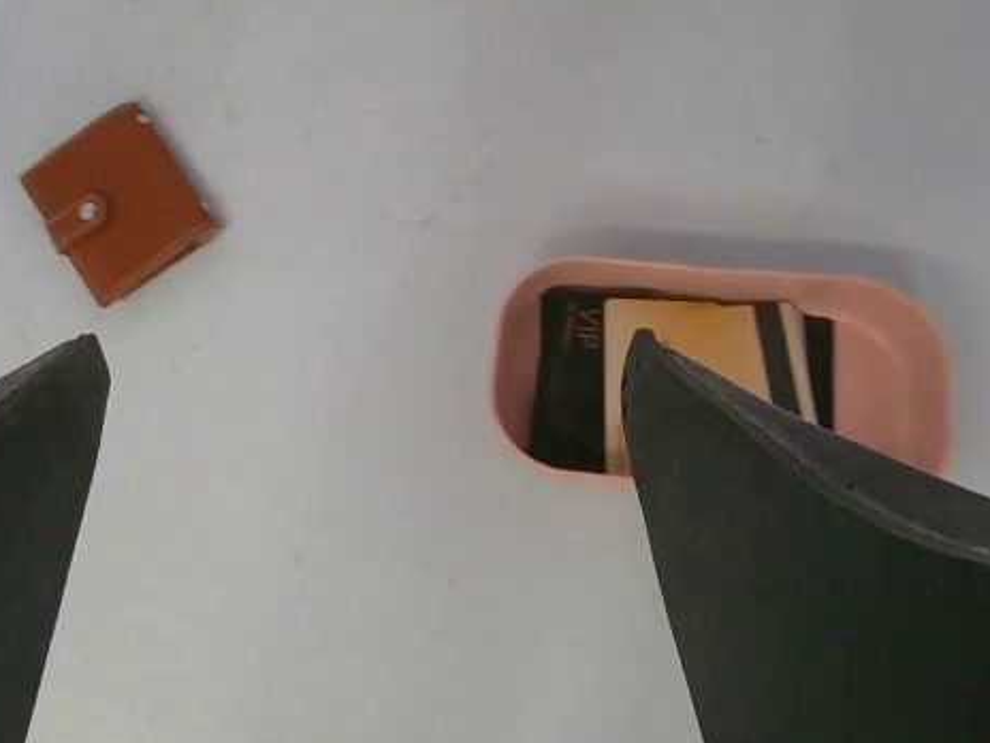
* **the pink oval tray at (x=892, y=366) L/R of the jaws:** right
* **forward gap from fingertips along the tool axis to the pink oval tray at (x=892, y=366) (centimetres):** 13.9
